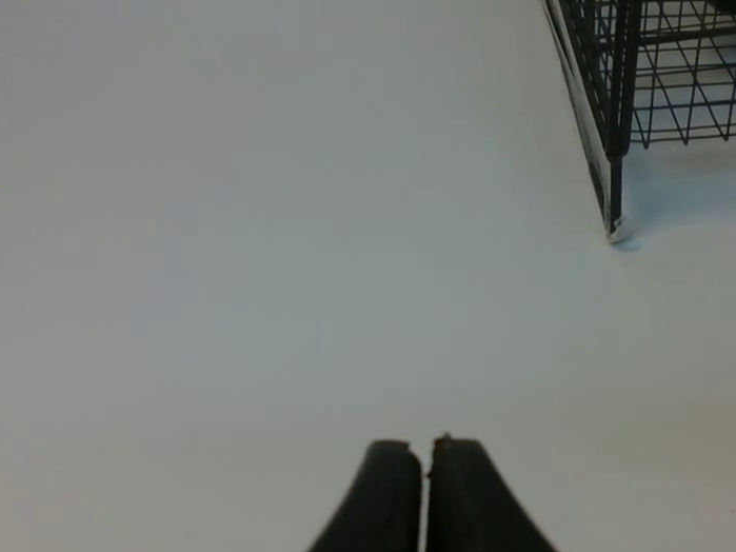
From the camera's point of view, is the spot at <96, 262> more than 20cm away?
Yes
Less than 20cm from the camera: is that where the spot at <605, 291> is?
No
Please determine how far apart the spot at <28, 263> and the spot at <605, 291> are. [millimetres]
223mm
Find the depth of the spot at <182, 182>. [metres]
0.410m
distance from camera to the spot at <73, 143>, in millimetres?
443mm
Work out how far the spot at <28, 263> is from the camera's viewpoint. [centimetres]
38.2cm
